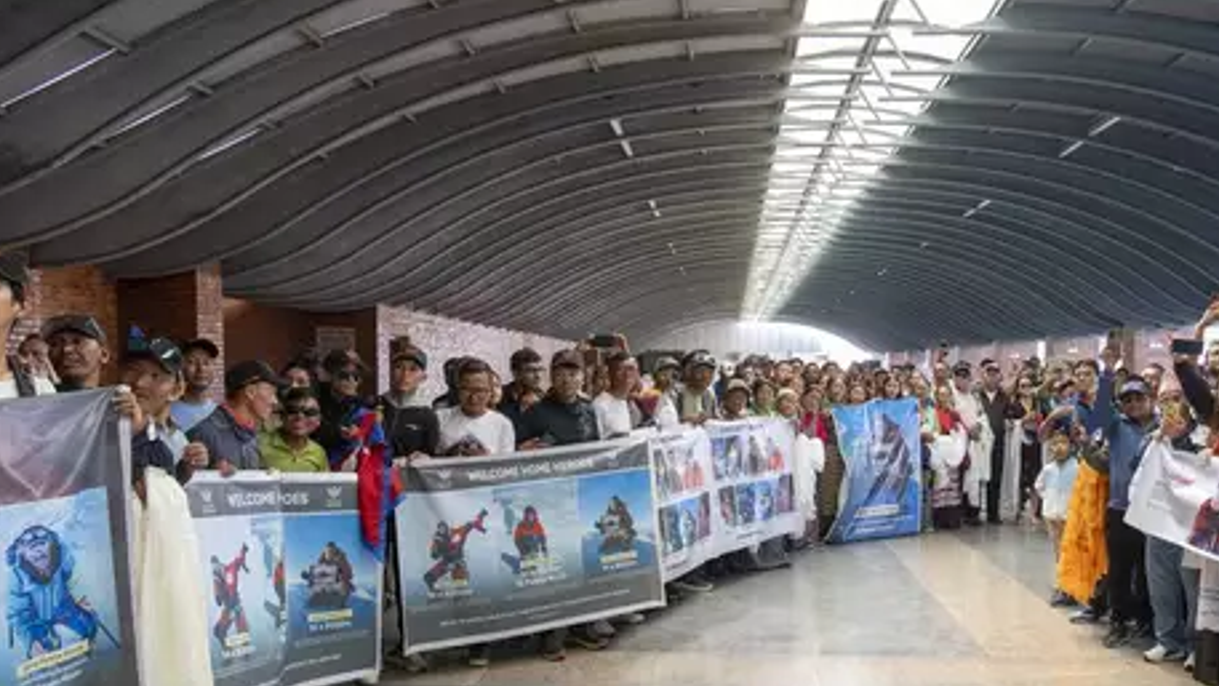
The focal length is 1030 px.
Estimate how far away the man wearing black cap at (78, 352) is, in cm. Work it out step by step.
Edges: (74, 313), (74, 391)
Physical size ≈ 29.4 cm
Size in pixels = 391 − 313 = 78 px
Distance = focal length × physical size ÷ size in pixels = 1030 × 29.4 ÷ 78 = 388.2 cm
